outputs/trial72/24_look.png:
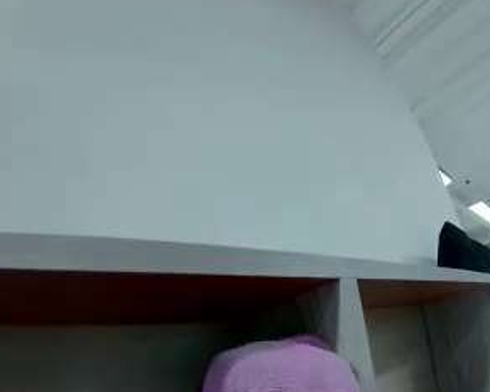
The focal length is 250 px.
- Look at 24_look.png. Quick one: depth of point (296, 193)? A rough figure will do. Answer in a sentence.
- Point (296, 193) lies at roughly 13 inches from the camera.
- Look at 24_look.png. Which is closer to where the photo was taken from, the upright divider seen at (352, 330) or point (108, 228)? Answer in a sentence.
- Between the upright divider seen at (352, 330) and point (108, 228), the one closer to the camera is the upright divider seen at (352, 330).
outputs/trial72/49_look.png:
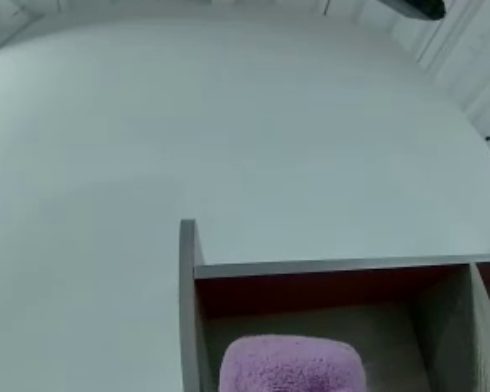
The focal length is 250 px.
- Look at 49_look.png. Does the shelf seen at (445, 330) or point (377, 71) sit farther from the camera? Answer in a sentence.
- Out of the shelf seen at (445, 330) and point (377, 71), the one further from the camera is point (377, 71).
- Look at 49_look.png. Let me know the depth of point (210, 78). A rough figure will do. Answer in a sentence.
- From the lens, point (210, 78) is about 27 inches away.
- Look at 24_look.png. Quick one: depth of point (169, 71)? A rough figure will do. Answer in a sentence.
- Seen from the camera, point (169, 71) lies at a depth of 15 inches.
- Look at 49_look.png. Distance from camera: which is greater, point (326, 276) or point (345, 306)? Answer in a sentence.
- Checking point (326, 276) against point (345, 306), the farther from the camera turns out to be point (345, 306).
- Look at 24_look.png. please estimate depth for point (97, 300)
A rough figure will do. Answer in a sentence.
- Point (97, 300) has a depth from the camera of 4 inches.
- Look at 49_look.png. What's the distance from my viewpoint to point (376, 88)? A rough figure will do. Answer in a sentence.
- Along the camera's viewing axis, point (376, 88) is 31 inches out.
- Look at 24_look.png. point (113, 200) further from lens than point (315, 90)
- no
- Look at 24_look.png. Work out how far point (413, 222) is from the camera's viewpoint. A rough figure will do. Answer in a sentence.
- The range from the camera to point (413, 222) is 17 inches.
